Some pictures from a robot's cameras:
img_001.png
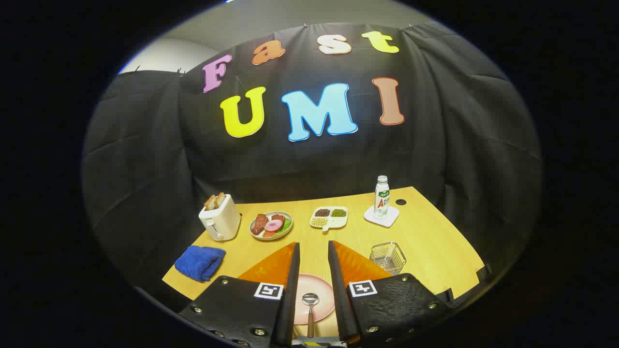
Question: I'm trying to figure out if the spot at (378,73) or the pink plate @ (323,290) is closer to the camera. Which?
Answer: The pink plate @ (323,290)

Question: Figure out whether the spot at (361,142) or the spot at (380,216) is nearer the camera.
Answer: The spot at (380,216)

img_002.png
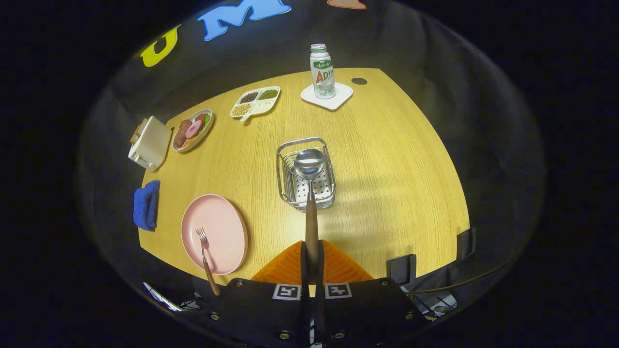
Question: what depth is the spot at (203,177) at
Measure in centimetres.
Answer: 36.6cm

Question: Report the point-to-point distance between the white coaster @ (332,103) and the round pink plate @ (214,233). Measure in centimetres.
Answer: 48.0cm

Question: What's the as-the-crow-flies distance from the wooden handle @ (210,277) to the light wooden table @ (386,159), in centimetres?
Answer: 48.0cm

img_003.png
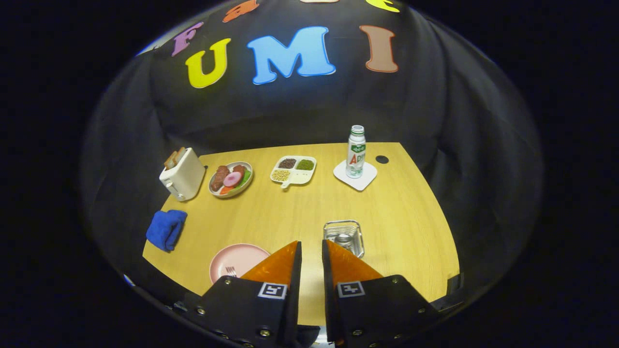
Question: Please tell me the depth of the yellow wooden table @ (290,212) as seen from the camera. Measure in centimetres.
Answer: 46.0cm

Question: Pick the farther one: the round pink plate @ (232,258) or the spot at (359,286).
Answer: The round pink plate @ (232,258)

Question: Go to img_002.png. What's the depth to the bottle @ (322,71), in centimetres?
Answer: 30.0cm

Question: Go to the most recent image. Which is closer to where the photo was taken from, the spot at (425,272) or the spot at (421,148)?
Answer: The spot at (425,272)

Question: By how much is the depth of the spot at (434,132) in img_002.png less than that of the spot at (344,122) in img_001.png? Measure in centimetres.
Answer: 44.3cm

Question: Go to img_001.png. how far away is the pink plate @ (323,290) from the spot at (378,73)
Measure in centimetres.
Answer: 110.3cm

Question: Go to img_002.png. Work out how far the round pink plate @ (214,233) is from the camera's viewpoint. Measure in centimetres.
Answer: 29.4cm

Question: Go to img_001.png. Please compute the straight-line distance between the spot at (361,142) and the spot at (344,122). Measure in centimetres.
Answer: 15.2cm

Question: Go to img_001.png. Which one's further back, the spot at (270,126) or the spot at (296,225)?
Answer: The spot at (270,126)

